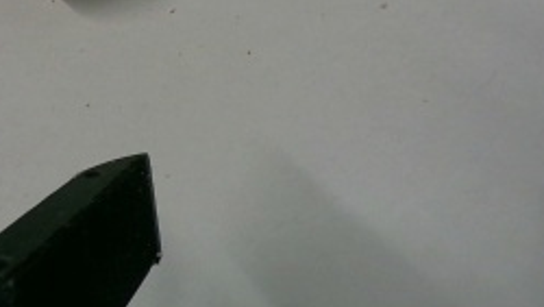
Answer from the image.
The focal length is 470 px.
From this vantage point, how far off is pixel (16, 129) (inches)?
It's 6.7 inches away.
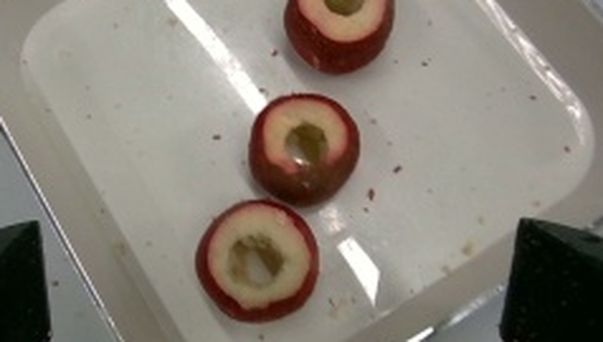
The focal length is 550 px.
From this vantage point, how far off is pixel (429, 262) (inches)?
It's 6.0 inches away.
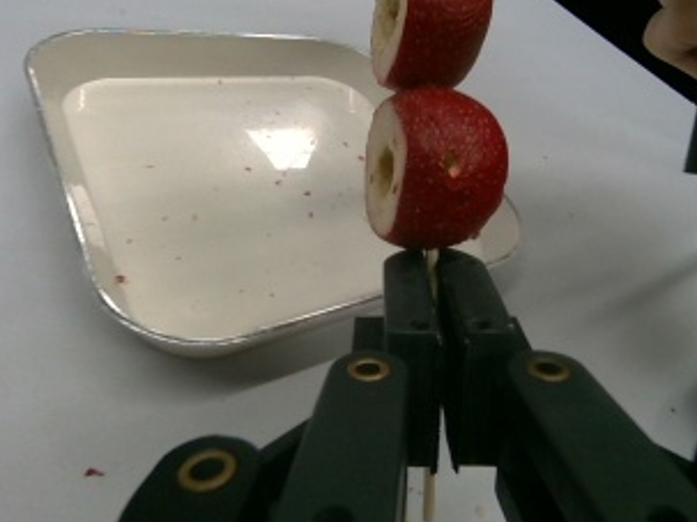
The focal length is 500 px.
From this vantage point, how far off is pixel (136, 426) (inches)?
It's 4.9 inches away.
